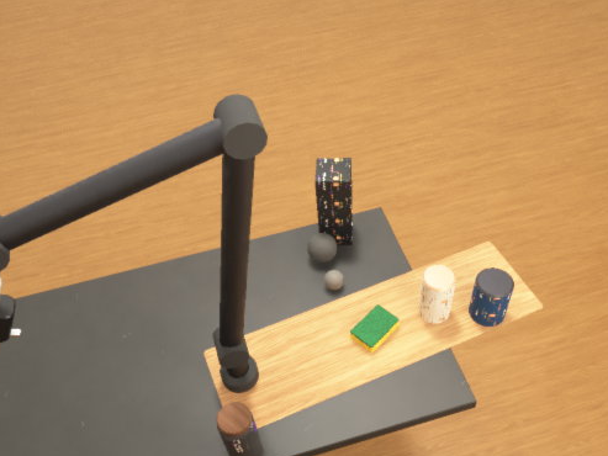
> Which of the two, the surface at x=228, y=254 or the can at x=435, y=293, is further from the camera?
the can at x=435, y=293
> Has the surface at x=52, y=394 got more than 1.8 feet of space between it and the camera?
yes
> Estimate the distance between the camera and the surface at x=422, y=252. Report lengths in feet.
approximately 8.0 feet
> Between the ball at x=322, y=248 and the surface at x=264, y=190, which is nearer the lens?
the ball at x=322, y=248
> Give me the range from the camera to the sponge at x=374, y=328. Report lengths in feet.
approximately 4.1 feet
> Guess how far the surface at x=366, y=330 is from the lens. Report lengths in feet.
approximately 4.0 feet
> Say whether the surface at x=238, y=115 sits closer to the lens than the surface at x=596, y=409 does.
yes
